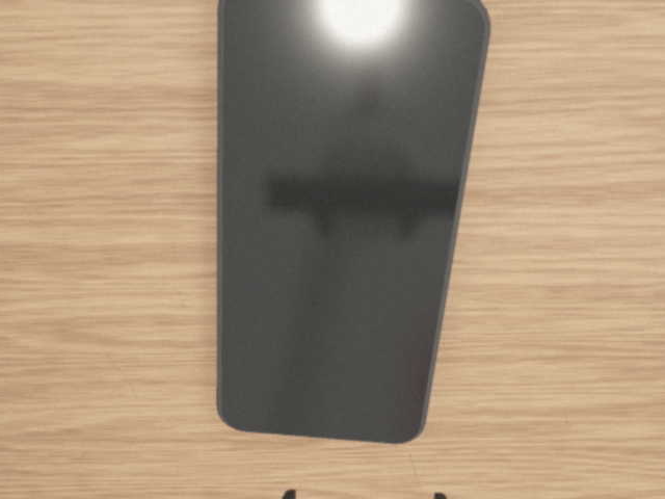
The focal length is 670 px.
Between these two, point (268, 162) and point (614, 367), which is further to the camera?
point (614, 367)

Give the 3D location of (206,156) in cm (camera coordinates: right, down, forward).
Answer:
(-3.8, -2.8, 20.4)

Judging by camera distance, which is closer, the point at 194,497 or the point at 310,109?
the point at 310,109

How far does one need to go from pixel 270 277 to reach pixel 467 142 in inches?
2.86

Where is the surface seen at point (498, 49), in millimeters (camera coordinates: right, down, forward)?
(46, -56, 187)

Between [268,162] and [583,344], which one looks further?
[583,344]

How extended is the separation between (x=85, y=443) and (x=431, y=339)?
0.14 meters

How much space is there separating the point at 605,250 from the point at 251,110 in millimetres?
118

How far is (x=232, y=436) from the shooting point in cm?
24.9

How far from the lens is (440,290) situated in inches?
8.28

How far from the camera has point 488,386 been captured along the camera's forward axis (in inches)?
9.23

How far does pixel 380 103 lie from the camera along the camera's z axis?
187mm

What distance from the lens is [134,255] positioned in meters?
0.22

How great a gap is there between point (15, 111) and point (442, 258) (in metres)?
0.14

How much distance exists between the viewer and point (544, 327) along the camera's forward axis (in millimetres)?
224

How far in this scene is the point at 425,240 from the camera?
203 millimetres

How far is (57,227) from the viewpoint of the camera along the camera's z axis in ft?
0.71

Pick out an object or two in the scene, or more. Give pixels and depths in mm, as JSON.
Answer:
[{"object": "phone", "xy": [339, 208], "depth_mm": 200}]
